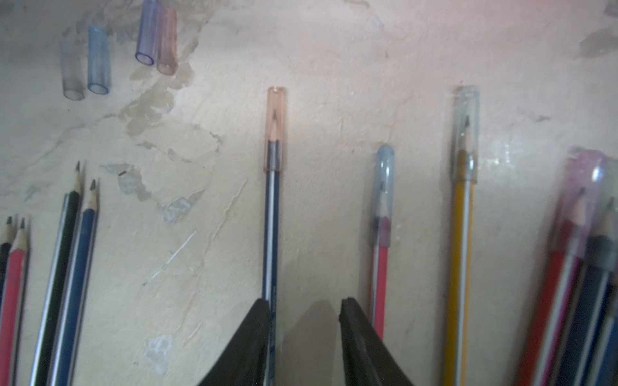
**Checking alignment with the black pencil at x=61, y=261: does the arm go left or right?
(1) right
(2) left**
2

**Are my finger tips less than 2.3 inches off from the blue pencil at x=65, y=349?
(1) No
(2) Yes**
1

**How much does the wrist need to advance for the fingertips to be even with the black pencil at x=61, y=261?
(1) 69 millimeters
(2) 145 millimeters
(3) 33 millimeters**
3

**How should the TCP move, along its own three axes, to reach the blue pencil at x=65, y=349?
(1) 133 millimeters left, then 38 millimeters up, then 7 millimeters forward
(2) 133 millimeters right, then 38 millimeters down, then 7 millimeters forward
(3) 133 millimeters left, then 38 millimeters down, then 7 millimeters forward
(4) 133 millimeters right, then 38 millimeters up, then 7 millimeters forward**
3

